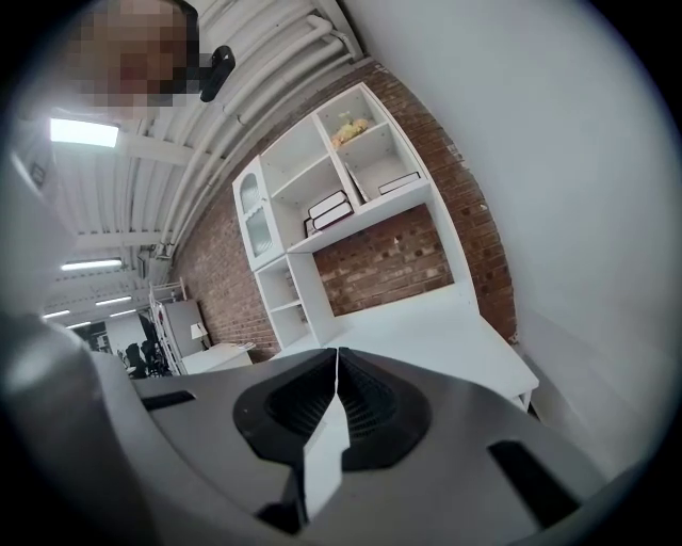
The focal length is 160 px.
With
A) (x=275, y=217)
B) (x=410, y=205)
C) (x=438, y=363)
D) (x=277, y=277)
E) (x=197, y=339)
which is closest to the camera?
(x=438, y=363)

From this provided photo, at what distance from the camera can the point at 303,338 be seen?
0.973 metres

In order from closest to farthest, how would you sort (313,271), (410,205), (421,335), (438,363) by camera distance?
(438,363) < (421,335) < (410,205) < (313,271)

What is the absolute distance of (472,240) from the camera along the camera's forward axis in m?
0.703

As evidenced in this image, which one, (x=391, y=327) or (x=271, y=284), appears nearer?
(x=391, y=327)

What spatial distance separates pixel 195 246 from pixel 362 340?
2769 millimetres

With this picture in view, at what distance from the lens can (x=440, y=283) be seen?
2.591 feet

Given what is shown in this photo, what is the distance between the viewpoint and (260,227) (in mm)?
854

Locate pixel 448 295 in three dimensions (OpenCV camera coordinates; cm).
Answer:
(52.2, 13.0, 70.0)

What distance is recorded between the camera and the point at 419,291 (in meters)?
0.840

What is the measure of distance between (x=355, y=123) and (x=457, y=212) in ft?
2.203

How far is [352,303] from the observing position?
1.011m

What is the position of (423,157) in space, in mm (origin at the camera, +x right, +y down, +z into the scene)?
(469, -640, 751)

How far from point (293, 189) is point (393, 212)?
548 millimetres

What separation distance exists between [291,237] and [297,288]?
0.973 ft

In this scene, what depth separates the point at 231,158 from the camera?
49.70 inches

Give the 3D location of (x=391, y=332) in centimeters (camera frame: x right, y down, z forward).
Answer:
(22.2, 27.8, 66.8)

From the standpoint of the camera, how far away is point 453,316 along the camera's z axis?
559mm

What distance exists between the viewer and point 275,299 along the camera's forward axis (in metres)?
0.957

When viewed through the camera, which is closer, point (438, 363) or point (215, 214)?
point (438, 363)

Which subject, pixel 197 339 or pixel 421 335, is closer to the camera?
pixel 421 335

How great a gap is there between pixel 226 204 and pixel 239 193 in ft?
2.993

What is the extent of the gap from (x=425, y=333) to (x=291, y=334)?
78.3 cm
